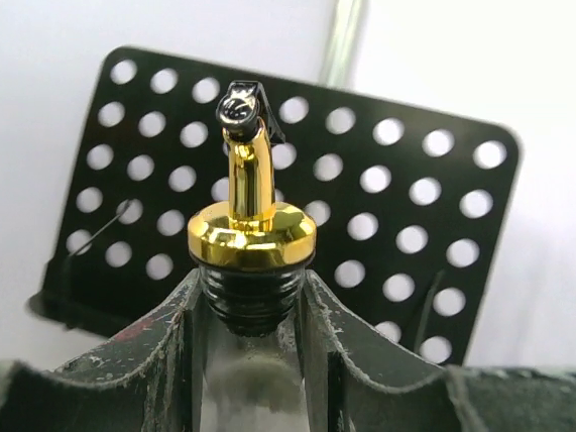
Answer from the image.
Question: The spot at pixel [111, 417]: more than 100 millimetres from the lens or not?
Answer: No.

Question: Order the spot at pixel [252, 40] and the spot at pixel [109, 67] by distance to the camera: which is closest?
Answer: The spot at pixel [109, 67].

Question: Which one is closer up, the spot at pixel [0, 279] or the spot at pixel [148, 163]?
Answer: The spot at pixel [148, 163].

Question: What's the camera depth reading for the spot at pixel [417, 250]? No need to be exact.
Answer: 379 millimetres.

Question: What's the camera depth reading for the spot at pixel [171, 62]? No need to be exact.
Answer: 410 millimetres.

Question: Determine the distance from the spot at pixel [417, 250] to the spot at pixel [252, 40]. No need to be exact.
Answer: 395 millimetres.

Question: How far do you reckon the spot at pixel [111, 417] is from the spot at pixel [109, 67]? No need to be exact.
Answer: 429 millimetres.

Question: Not the pixel distance, the real one: how far is the spot at pixel [148, 163] from the spot at pixel [0, 279]? No need to be exact.
Answer: 247 millimetres.

